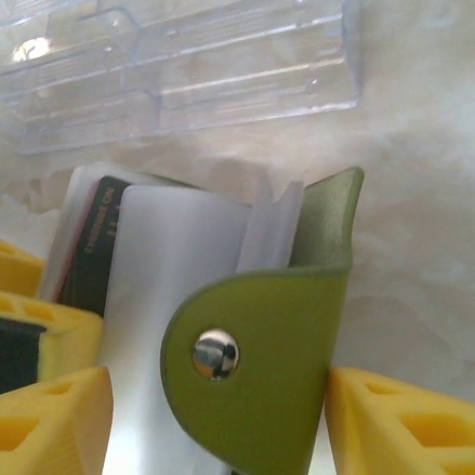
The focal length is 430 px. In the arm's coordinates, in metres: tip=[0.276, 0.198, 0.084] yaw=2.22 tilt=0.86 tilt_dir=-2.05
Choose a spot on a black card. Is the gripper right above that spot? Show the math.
Black card: pixel (84, 286)
Spot straight below the gripper: (219, 389)
Error right in the image ~ -0.065 m
Error up in the image ~ 0.032 m
Image right, in the arm's axes = (cos(yaw), sin(yaw)) = (cos(2.22), sin(2.22)) = (-0.605, 0.797)
Image up, in the arm's axes = (-sin(yaw), cos(yaw)) = (-0.797, -0.605)
Move = error right * image right + error up * image up = -0.065 * (-0.605, 0.797) + 0.032 * (-0.797, -0.605) = (0.014, -0.071) m
Goal = tip + move = (0.276, 0.198) + (0.014, -0.071) = (0.290, 0.127) m
Length of the move = sqrt(0.014**2 + (-0.071)**2) = 0.072 m
Lined up (within 0.02 m)? 0.072 >= 0.02, so no
